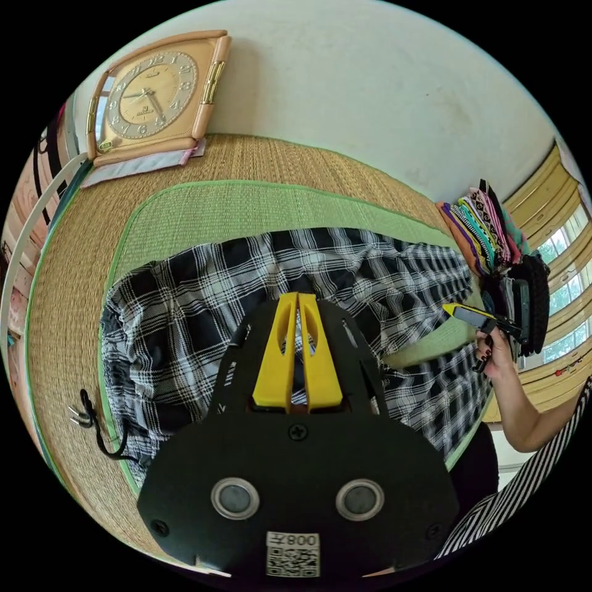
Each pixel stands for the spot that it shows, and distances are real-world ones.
Q1. Work out how far pixel (439, 229) is from pixel (378, 153). No need to be exact.
A1. 39 cm

Q2. Which is at a greater distance from the camera, pixel (177, 373) or pixel (378, 153)?
A2. Pixel (378, 153)

Q3. which of pixel (409, 242) and pixel (377, 246) does the camera see from farther away
A3. Pixel (409, 242)

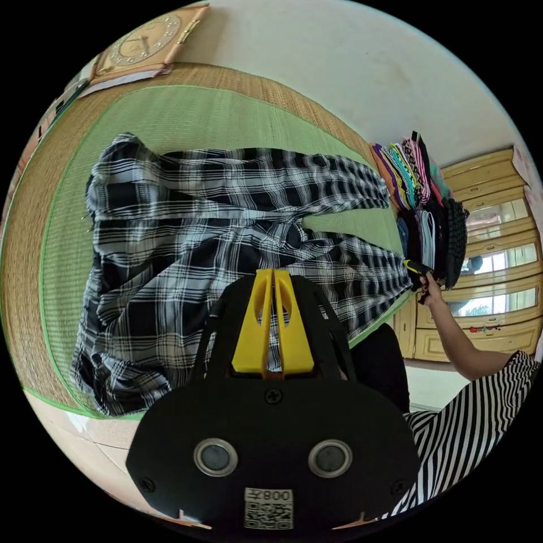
Q4. Work out how far pixel (353, 231) is from pixel (251, 147). No need to be exact.
A4. 34 cm

Q5. Which is at a greater distance from the camera, pixel (203, 151) or pixel (372, 309)?
A5. Pixel (372, 309)

Q6. which of pixel (163, 231) and pixel (257, 162) does the camera see from farther away
A6. Pixel (257, 162)

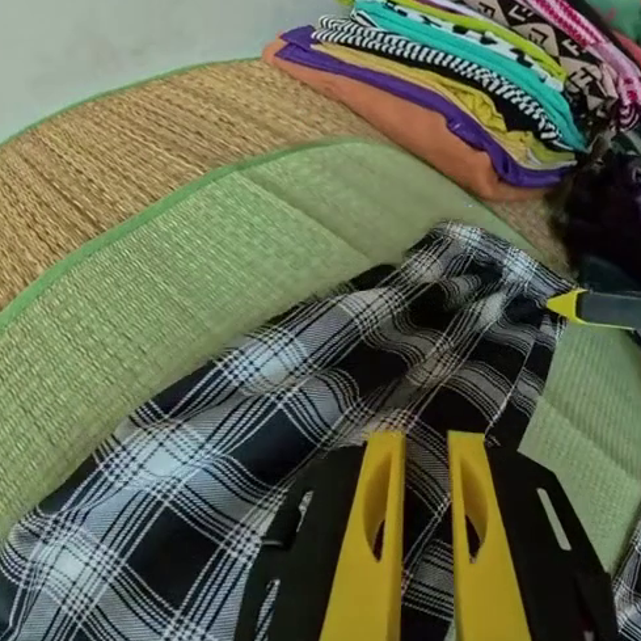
Q7. Work out how far pixel (498, 185) is from pixel (375, 186). No need to be exact.
A7. 14 cm

Q8. which of pixel (369, 155) and pixel (570, 330) does the camera see from farther away
A8. Pixel (369, 155)

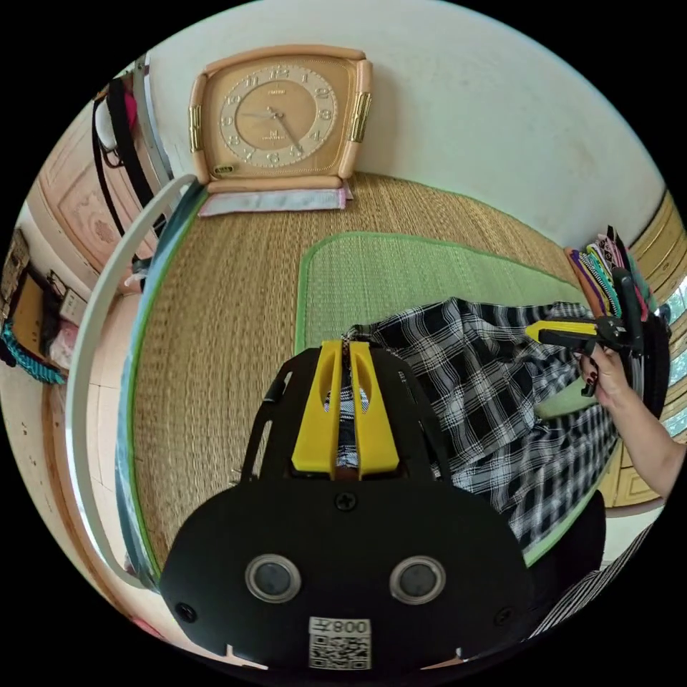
Q9. Work out how far pixel (454, 252) is from pixel (421, 251). No need to be exact.
A9. 8 cm

Q10. which of pixel (235, 449) and pixel (421, 251) does the camera see from farther away
A10. Pixel (421, 251)

